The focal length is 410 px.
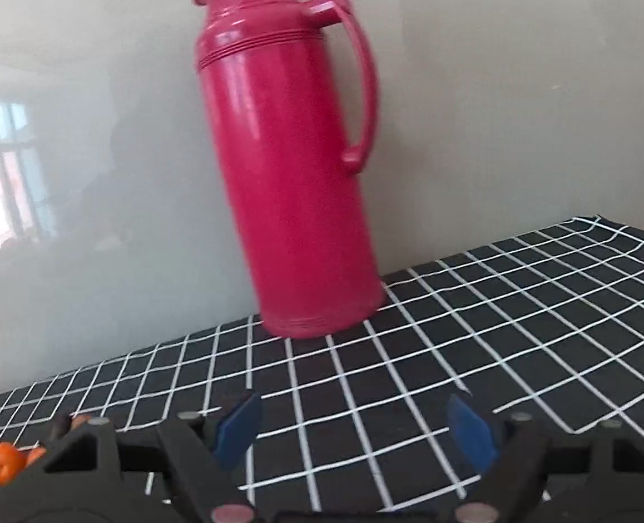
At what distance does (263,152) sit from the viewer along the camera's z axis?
0.348 meters

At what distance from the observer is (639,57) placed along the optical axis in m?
0.482

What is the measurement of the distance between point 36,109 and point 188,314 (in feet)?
1.071

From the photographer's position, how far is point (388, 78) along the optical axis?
0.449m

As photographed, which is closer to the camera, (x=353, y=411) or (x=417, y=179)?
(x=353, y=411)

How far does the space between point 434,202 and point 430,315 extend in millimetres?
179

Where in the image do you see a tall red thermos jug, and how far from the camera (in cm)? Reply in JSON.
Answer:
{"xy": [289, 144], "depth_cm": 34.3}

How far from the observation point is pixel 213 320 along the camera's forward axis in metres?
0.487

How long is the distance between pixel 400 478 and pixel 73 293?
0.441 m

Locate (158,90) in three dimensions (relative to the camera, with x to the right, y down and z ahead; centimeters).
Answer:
(-18.6, -19.5, 41.4)

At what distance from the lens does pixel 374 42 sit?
0.436 m

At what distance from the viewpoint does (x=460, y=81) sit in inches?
18.14

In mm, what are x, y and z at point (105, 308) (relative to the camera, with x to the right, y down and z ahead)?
(-270, 52, 463)

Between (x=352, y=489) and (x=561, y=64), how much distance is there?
0.589m

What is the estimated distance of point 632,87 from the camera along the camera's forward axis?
1.623 ft

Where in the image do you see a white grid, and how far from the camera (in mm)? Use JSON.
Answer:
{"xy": [561, 322], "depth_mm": 302}

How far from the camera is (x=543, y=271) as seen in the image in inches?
15.54

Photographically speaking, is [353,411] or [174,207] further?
[174,207]

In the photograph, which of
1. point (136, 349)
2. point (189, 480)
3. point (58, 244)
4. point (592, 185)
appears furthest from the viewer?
point (592, 185)
